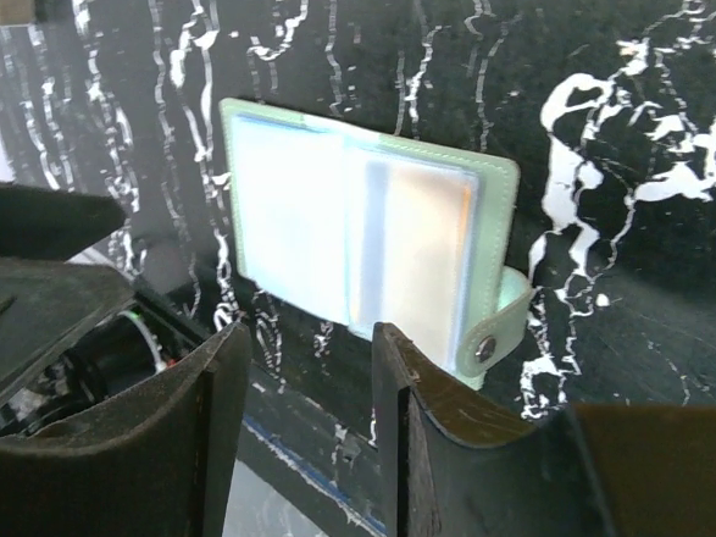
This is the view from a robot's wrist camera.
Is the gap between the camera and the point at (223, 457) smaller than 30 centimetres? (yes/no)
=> yes
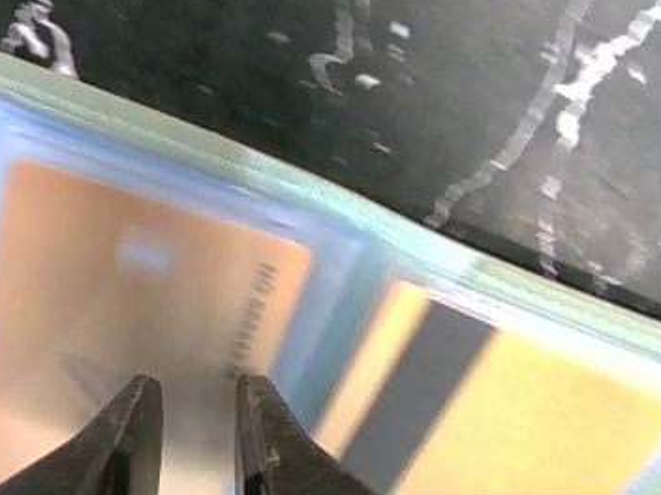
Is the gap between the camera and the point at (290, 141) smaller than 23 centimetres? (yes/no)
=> yes
